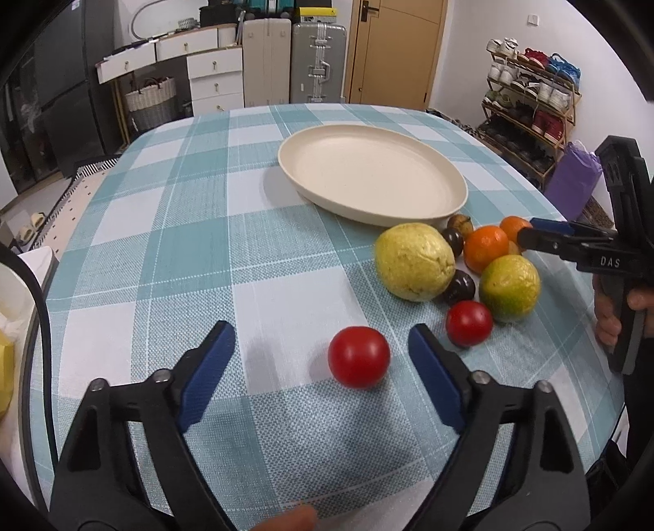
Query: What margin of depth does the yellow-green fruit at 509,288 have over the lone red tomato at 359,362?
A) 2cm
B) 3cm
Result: B
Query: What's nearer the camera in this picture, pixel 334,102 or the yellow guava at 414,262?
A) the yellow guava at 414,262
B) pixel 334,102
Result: A
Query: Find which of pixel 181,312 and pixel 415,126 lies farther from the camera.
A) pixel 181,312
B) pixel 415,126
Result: B
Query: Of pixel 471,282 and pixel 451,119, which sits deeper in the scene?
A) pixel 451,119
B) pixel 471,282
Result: A
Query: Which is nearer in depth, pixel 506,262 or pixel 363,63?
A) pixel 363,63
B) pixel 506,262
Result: B
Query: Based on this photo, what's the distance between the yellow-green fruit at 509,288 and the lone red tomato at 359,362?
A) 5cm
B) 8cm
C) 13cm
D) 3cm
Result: C
